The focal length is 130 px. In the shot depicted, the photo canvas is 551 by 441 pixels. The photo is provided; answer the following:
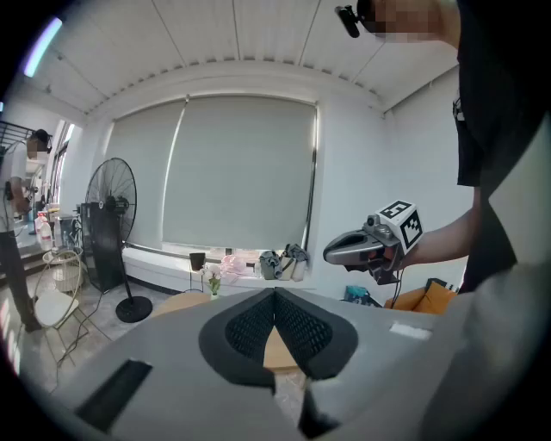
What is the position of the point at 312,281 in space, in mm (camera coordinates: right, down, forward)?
(410, 675, 1345)

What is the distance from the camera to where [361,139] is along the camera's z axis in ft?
4.247

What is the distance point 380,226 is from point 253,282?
132.7cm

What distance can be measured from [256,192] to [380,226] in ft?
4.452

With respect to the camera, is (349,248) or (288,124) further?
(288,124)

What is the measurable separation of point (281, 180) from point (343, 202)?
753 millimetres

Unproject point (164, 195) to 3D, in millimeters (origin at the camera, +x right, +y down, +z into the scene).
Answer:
(-1390, -322, 1322)

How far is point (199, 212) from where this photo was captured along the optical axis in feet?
4.577

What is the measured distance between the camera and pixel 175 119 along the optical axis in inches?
49.37

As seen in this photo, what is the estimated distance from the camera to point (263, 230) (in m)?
1.504

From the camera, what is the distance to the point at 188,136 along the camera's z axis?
51.45 inches

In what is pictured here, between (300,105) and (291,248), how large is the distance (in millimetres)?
1916

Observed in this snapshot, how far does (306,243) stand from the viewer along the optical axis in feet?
5.163

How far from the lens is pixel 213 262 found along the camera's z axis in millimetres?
1494

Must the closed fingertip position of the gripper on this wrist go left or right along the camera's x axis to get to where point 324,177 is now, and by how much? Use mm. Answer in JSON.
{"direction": "right", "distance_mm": 505}

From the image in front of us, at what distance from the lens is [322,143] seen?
1328 millimetres

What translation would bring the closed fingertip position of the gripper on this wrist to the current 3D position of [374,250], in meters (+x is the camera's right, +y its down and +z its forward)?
(0.163, -0.003, 0.079)

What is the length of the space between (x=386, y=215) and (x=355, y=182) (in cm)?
138.5

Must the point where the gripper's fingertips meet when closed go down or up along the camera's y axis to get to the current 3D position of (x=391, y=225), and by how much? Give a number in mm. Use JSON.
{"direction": "up", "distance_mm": 46}

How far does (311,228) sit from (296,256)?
373 mm

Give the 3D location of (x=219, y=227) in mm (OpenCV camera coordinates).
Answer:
(-640, 82, 1440)

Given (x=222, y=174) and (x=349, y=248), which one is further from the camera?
(x=222, y=174)

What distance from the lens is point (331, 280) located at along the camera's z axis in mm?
1374

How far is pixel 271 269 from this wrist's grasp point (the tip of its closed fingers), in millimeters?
1283

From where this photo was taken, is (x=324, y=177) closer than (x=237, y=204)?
Yes
